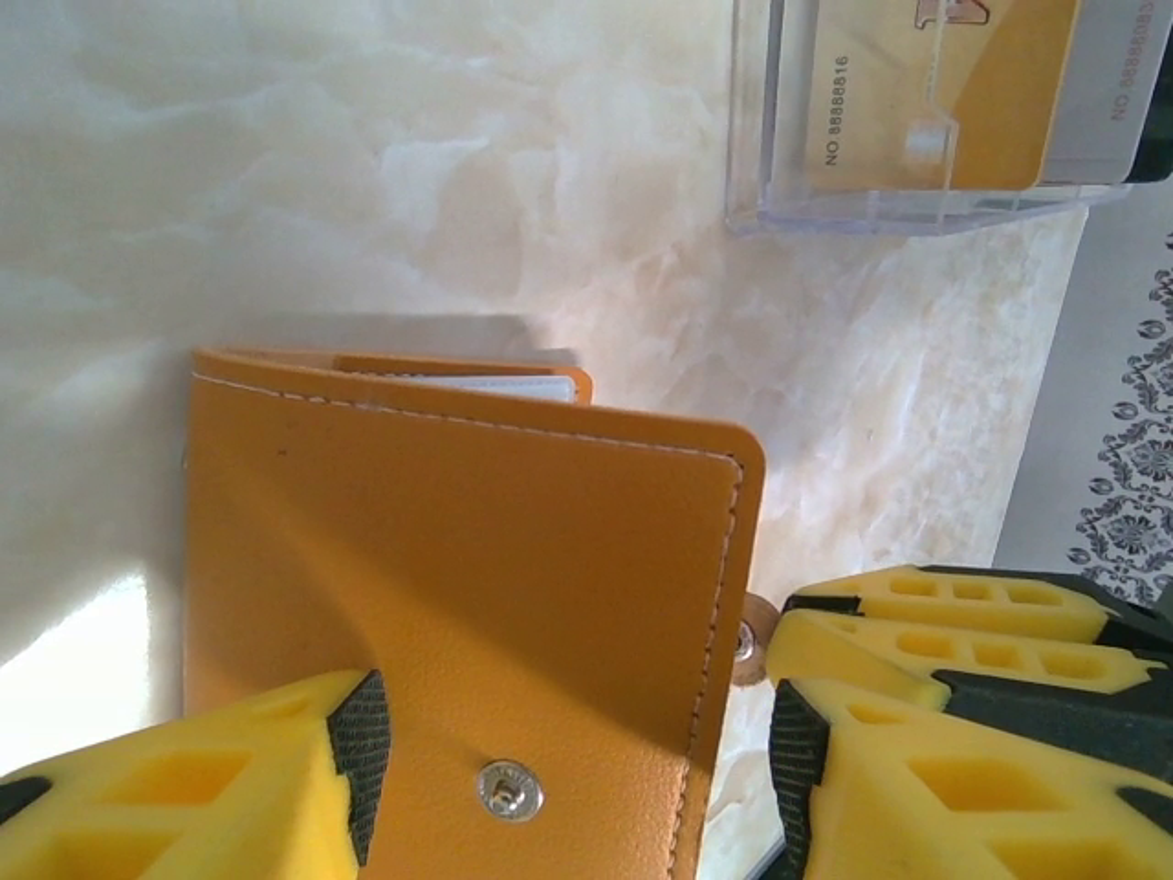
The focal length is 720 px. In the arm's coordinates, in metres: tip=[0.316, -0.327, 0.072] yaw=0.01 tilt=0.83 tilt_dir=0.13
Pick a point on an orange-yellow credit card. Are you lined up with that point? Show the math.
Orange-yellow credit card: at (963, 83)
Going straight down, the gripper lands at: (580, 709)
Gap right in the image ≈ 0.141 m
Gap up in the image ≈ 0.085 m
Image right, in the arm's axes = (cos(yaw), sin(yaw)) = (cos(0.01), sin(0.01)) = (1.000, 0.010)
Image up, in the arm's axes = (-sin(yaw), cos(yaw)) = (-0.010, 1.000)
Move = gap right × image right + gap up × image up = 0.141 × (1.000, 0.010) + 0.085 × (-0.010, 1.000) = (0.140, 0.086) m
Goal = tip + move = (0.316, -0.327) + (0.140, 0.086) = (0.456, -0.241) m
Length of the move = √(0.140² + 0.086²) = 0.164 m
Lined up (within 0.02 m)? 0.164 ≥ 0.02, so no
